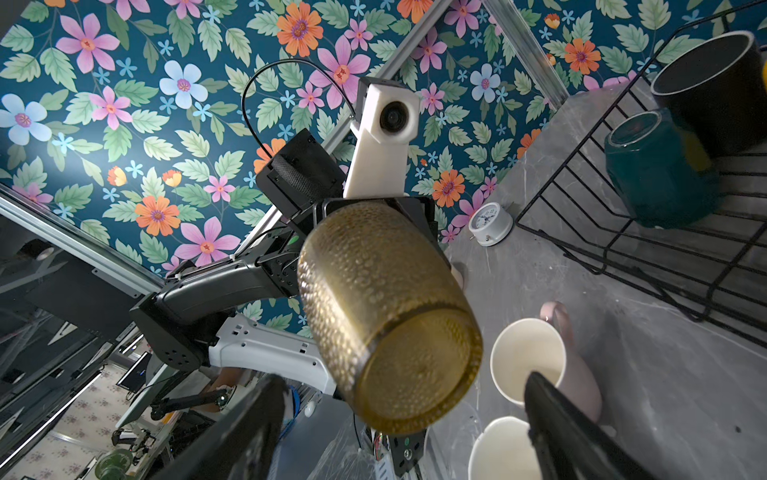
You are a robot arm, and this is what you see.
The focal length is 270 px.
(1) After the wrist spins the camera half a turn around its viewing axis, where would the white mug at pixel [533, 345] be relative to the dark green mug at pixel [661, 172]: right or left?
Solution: right
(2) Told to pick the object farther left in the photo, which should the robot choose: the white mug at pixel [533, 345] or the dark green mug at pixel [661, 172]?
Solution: the white mug
